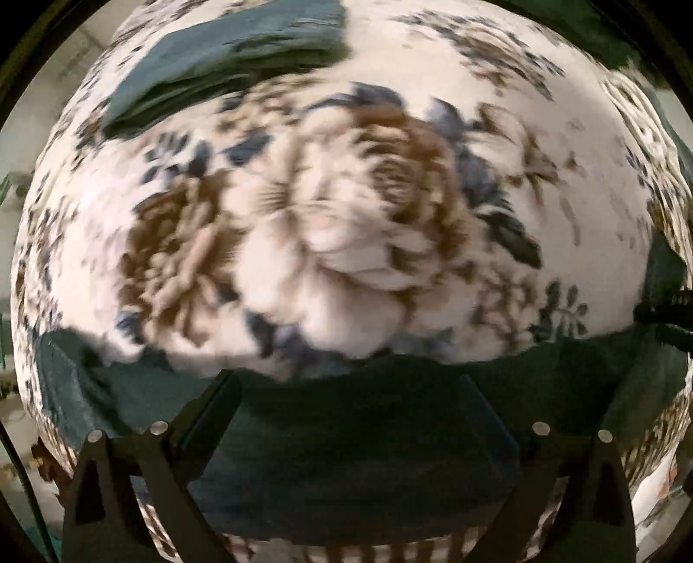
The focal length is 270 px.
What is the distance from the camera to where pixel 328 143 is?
22.9cm

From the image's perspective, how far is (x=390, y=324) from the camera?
0.212 metres

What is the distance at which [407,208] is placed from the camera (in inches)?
8.55

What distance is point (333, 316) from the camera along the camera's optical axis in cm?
20.2

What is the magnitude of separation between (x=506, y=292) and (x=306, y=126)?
25.7 centimetres

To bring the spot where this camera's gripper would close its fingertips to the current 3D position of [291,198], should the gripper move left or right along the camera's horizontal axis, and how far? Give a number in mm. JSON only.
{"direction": "left", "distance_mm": 53}

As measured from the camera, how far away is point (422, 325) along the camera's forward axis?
21.4 centimetres

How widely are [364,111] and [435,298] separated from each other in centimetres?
20.8

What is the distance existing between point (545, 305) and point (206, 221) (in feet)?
1.143

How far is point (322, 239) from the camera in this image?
208mm

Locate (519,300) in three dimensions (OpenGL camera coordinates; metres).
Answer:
(0.160, -0.007, -0.210)

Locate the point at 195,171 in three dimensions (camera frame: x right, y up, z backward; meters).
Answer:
(-0.177, 0.141, -0.245)

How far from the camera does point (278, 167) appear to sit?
23.4cm

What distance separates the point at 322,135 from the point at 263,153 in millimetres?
65

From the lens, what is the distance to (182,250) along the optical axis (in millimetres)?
228

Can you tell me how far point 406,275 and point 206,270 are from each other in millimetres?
185

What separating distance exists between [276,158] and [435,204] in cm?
16.1

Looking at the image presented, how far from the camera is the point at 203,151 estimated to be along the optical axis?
0.251 m

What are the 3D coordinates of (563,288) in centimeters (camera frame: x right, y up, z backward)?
(21.5, 0.5, -20.0)

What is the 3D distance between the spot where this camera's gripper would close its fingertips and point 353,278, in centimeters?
9.5

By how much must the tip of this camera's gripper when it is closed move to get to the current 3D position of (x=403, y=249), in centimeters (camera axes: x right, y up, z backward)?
(4.6, 7.1, -8.4)
